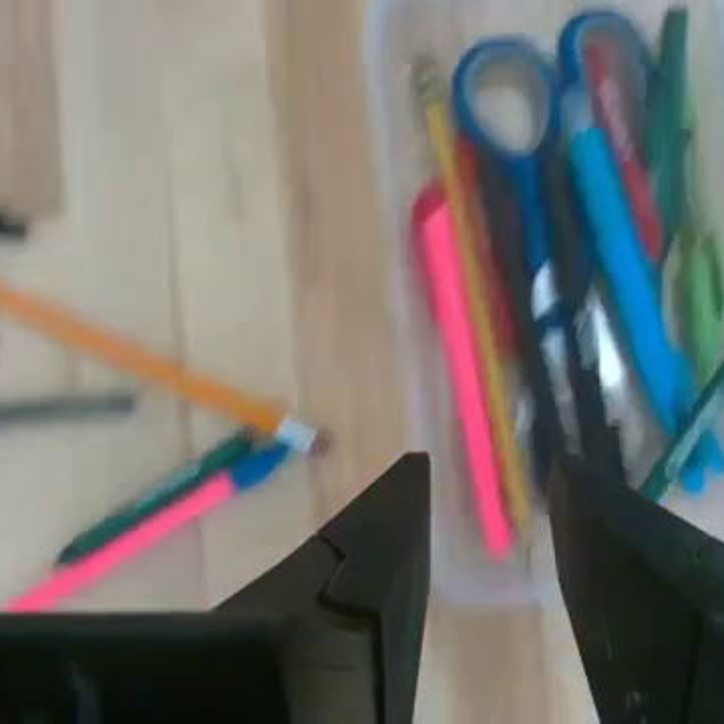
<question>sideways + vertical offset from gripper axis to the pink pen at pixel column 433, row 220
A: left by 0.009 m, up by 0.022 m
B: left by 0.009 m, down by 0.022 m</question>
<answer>A: left by 0.009 m, up by 0.022 m</answer>
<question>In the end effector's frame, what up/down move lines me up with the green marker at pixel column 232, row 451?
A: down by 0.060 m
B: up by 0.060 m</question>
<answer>A: down by 0.060 m</answer>
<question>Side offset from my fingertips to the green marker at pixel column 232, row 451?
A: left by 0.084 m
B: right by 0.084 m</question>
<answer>A: left by 0.084 m</answer>
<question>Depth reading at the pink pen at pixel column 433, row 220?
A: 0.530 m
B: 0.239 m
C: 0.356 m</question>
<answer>B: 0.239 m</answer>
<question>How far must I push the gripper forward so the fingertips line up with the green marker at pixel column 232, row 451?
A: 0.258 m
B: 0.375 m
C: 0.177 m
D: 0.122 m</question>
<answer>D: 0.122 m</answer>
